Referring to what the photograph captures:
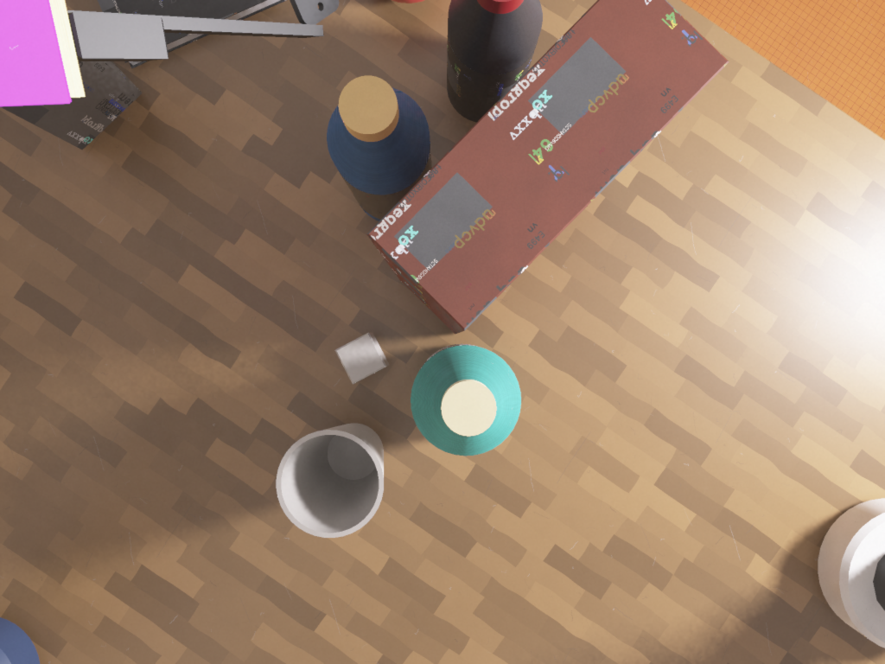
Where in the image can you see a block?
(362,357)

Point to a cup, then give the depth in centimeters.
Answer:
[332, 480], 48.4 centimeters

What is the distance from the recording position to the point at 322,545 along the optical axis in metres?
0.504

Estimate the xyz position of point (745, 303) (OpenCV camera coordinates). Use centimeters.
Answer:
(23.4, -2.2, 50.5)

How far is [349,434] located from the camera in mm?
397

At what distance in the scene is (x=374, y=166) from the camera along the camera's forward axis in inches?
14.49

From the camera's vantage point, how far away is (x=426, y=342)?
0.505 meters

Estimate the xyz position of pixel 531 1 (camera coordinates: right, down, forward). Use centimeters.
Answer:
(5.2, -19.3, 38.2)

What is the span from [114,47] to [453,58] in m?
0.235

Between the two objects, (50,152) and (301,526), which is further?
(50,152)

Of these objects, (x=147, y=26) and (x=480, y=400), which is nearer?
(x=147, y=26)

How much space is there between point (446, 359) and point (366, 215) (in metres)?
0.167

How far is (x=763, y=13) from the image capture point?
3.691 feet

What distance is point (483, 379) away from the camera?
14.82 inches

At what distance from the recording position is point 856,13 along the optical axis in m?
1.125

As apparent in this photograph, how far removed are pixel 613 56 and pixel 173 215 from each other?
360 millimetres

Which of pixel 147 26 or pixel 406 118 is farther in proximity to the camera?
pixel 406 118

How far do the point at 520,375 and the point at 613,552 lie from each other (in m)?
0.153

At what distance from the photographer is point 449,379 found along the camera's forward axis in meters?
0.377
